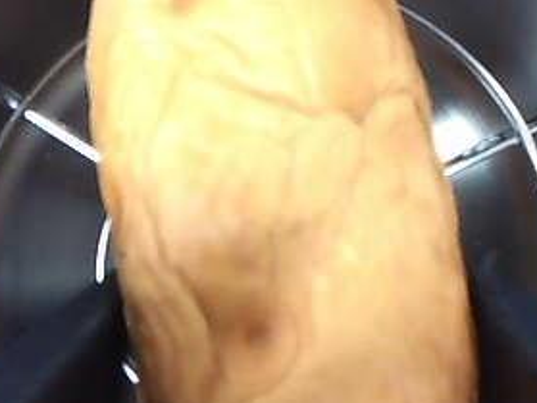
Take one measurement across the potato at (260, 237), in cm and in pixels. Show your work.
Physical size ≈ 4.2 cm
Edges: (115, 263), (454, 203)
Size in the image = √((454 − 115)² + (263 − 203)²) = 344 px
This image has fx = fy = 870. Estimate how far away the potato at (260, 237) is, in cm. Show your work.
Depth = focal length × physical size / size in the image = 870 × 4.2 / 344 = 10.6 cm
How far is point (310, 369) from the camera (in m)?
0.10
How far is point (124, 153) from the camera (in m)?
0.10
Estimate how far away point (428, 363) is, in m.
0.10
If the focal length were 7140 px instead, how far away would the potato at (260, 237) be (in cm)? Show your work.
Depth = focal length × physical size / size in the image = 7140 × 4.2 / 344 = 87.2 cm
